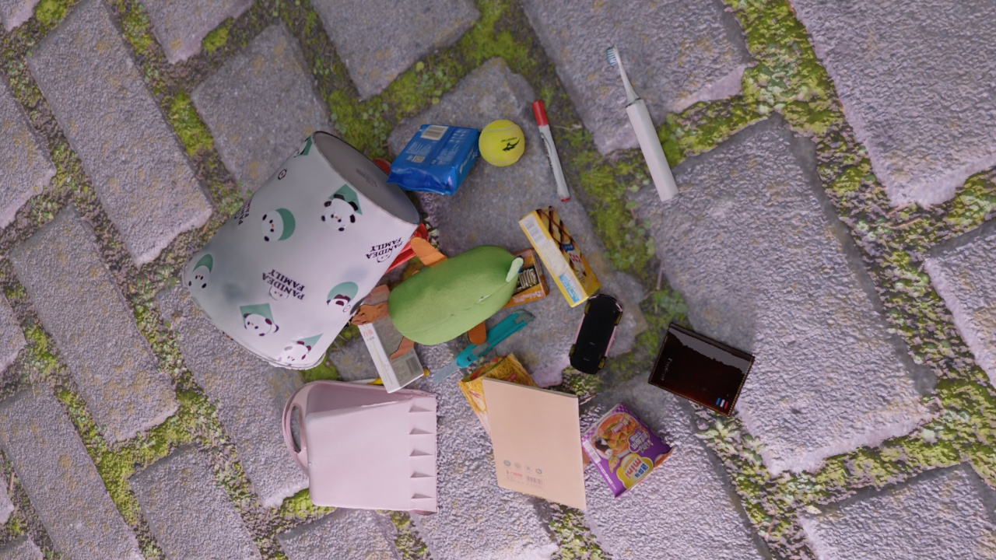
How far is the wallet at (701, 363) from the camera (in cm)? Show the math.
Opposite edges: (658, 351), (743, 386)
Physical span across the line of sight ≈ 12.7 cm
Apparent span = √((743 − 658)² + (386 − 351)²) = 92 px
Focal length ≈ 710 px
Depth = focal length × physical span ÷ apparent span = 710 × 12.7 ÷ 92 = 98.0 cm
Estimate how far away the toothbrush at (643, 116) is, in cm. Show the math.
Opposite edges: (612, 46), (670, 200)
Physical span across the line of sight ≈ 22.1 cm
Apparent span = √((670 − 612)² + (200 − 46)²) = 165 px
Depth = focal length × physical span ÷ apparent span = 710 × 22.1 ÷ 165 = 95.1 cm
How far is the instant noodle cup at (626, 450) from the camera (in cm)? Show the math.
Opposite edges: (598, 420), (647, 476)
Physical span across the line of sight ≈ 10.5 cm
Apparent span = √((647 − 598)² + (476 − 420)²) = 74 px
Depth = focal length × physical span ÷ apparent span = 710 × 10.5 ÷ 74 = 100.7 cm
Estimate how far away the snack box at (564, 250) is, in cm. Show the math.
Opposite edges: (532, 210), (587, 299)
Physical span across the line of sight ≈ 14.5 cm
Apparent span = √((587 − 532)² + (299 − 210)²) = 105 px
Depth = focal length × physical span ÷ apparent span = 710 × 14.5 ÷ 105 = 98.0 cm
